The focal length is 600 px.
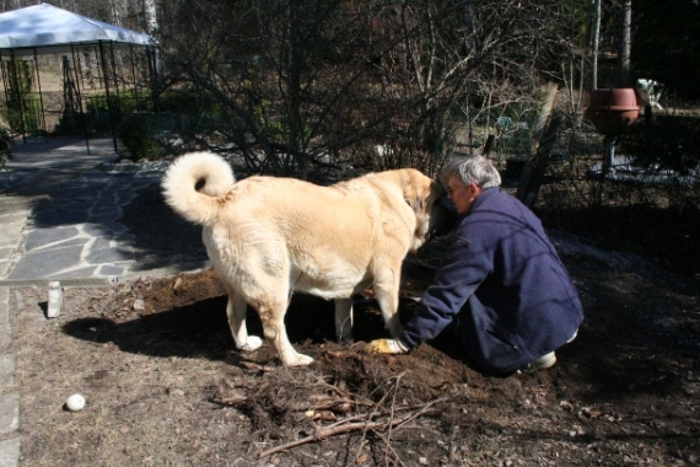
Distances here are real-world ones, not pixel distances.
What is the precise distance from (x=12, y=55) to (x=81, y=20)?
5280mm

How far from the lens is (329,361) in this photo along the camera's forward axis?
12.2 feet

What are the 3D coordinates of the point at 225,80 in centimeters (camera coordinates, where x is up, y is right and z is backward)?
(172, -140, -680)

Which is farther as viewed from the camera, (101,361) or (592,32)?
(592,32)

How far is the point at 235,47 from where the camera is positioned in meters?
6.74

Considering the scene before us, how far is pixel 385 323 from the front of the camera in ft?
13.9

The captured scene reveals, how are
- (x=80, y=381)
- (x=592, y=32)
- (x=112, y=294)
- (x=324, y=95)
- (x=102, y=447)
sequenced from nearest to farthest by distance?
1. (x=102, y=447)
2. (x=80, y=381)
3. (x=112, y=294)
4. (x=324, y=95)
5. (x=592, y=32)

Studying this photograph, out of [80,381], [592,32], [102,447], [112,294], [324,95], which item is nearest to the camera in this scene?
[102,447]

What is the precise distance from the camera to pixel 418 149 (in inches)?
278

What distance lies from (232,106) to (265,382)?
4047 millimetres

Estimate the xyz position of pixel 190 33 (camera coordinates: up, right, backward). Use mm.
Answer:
(2208, -1760, -6690)

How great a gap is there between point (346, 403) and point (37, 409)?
1.79 metres

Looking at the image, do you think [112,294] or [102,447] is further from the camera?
[112,294]

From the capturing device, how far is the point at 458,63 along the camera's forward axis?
6.97 m

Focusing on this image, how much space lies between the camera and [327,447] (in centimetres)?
307

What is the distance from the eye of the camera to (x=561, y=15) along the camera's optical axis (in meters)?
7.26

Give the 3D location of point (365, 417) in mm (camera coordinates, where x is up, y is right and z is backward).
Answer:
(-976, 82, -3210)

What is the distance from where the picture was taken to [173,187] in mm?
3504

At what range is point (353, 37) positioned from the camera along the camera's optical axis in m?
6.58

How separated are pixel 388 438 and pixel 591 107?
662cm

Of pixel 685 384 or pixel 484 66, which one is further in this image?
pixel 484 66

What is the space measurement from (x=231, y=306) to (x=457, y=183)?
1672 millimetres

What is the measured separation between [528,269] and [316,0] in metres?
3.82
